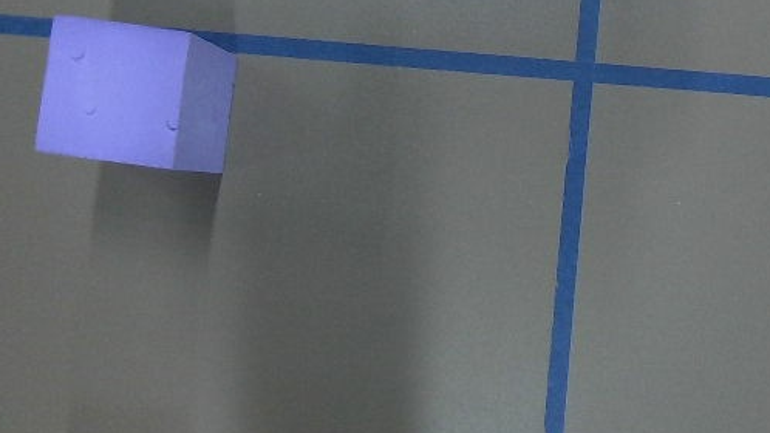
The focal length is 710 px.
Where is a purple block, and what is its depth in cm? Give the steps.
Position in the image: (135, 95)
Endpoints: (128, 163), (147, 27)
Size in pixels = sqrt((147 - 128)**2 + (163 - 27)**2) = 137 px
Real size ~ 6.0 cm
Depth = focal length * real size / size in pixels = 710 * 6.0 / 137 = 31.1 cm
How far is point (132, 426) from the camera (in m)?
0.37
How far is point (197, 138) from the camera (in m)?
0.33
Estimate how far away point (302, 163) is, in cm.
37.0
